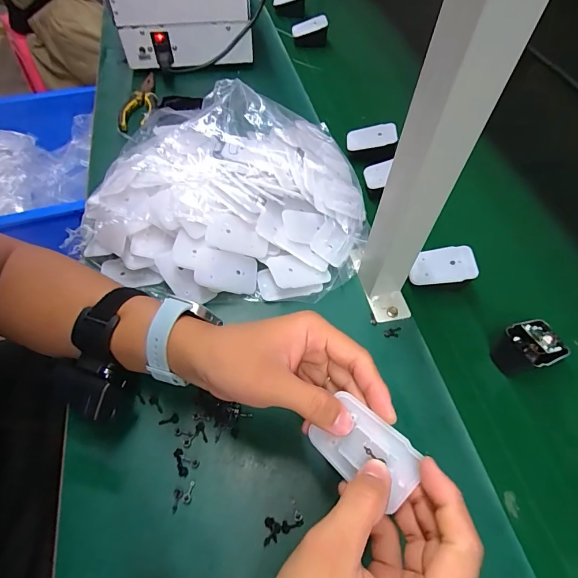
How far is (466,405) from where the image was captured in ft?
1.169

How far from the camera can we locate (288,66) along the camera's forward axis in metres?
0.687

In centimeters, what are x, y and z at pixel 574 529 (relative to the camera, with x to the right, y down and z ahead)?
(23.0, 19.4, 30.4)

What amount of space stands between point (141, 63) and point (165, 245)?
421mm

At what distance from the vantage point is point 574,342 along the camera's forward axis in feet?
1.309

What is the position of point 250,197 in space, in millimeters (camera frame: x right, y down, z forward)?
(-44, -105, 431)

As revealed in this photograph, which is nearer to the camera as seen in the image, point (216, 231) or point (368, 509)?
point (368, 509)

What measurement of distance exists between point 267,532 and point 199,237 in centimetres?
28.2

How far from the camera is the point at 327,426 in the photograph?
233 millimetres

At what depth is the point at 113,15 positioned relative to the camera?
0.577m

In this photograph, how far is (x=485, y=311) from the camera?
1.388ft

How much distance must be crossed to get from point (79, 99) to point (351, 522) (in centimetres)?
95.5

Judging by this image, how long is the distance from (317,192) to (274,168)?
0.060 metres

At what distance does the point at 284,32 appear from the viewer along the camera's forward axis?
0.824 meters

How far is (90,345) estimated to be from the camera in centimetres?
30.9

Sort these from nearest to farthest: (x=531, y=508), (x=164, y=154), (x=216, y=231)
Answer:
(x=531, y=508)
(x=216, y=231)
(x=164, y=154)

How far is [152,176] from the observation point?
0.433 m

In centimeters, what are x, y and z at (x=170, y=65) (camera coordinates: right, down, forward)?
(-20.4, -38.5, 64.9)

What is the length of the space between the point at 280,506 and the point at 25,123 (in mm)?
935

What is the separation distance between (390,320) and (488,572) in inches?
8.56

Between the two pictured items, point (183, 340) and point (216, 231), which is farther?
point (216, 231)

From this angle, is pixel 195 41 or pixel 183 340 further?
pixel 195 41

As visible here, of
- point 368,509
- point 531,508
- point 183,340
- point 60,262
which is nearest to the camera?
point 368,509
